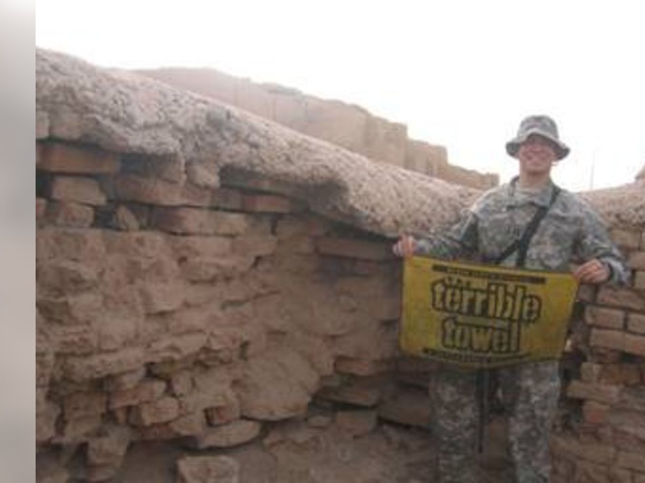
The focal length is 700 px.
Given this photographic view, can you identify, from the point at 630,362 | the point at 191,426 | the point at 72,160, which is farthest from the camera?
the point at 630,362

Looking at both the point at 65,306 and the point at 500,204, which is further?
the point at 500,204

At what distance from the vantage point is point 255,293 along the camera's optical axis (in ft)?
10.5

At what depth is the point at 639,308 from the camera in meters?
3.33

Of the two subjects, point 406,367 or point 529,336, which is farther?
point 406,367

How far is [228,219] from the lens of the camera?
292cm

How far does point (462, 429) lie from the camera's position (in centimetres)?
322

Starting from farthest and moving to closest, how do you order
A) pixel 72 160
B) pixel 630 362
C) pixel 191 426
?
pixel 630 362
pixel 191 426
pixel 72 160

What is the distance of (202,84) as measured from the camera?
1050cm

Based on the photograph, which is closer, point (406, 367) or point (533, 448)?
point (533, 448)

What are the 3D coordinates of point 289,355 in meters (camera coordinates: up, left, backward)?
(-0.56, 0.16, -3.39)

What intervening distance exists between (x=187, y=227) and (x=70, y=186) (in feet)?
1.73

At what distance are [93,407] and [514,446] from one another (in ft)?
5.92

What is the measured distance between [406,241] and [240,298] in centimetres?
81

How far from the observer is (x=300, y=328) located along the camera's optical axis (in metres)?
3.45

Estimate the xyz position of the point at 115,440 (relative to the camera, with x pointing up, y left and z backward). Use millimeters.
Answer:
(-729, 757, -2587)

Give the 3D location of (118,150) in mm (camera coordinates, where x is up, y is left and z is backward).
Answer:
(301, 672, -2334)

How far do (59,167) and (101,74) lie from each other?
33cm

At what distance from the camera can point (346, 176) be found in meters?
3.20

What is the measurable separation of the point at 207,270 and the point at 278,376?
2.42 ft

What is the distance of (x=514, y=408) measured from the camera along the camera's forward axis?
3117 millimetres

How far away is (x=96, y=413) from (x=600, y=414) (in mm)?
2349

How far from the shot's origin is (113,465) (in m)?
2.61
